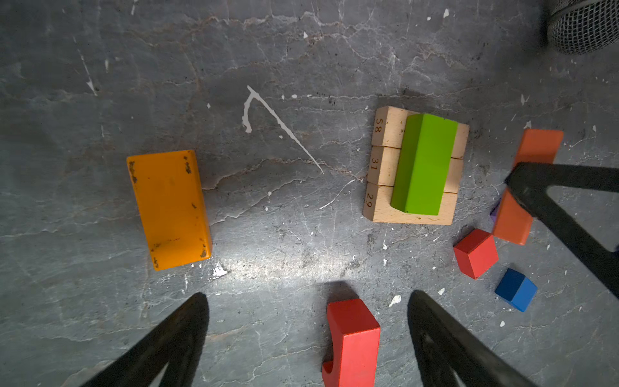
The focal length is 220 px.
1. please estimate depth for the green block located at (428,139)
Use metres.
0.137 metres
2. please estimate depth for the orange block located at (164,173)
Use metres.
0.111 metres
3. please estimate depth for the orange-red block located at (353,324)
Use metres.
0.151 metres
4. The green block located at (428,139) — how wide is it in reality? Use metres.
0.033 metres
